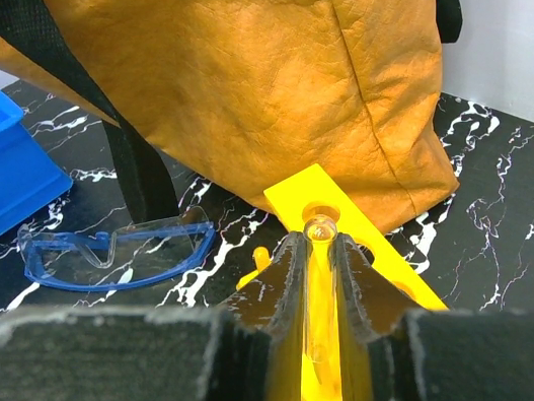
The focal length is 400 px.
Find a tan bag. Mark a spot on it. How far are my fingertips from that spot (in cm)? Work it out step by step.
Where the fingertips would meet: pixel (322, 246), depth ≈ 14.9 cm
Tan bag: pixel (252, 68), depth ≈ 23.6 cm
Ahead = object depth - fingertip depth = 23.6 - 14.9 = 8.7 cm
Right of the fingertips ≈ -4.3 cm
Down from the fingertips ≈ -9.4 cm
Distance = sqrt(ahead^2 + right^2 + down^2) = sqrt(8.7^2 + (-4.3)^2 + (-9.4)^2) = 13.5 cm
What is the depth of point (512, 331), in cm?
3.3
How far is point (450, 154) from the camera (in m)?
0.371
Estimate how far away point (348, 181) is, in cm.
29.0
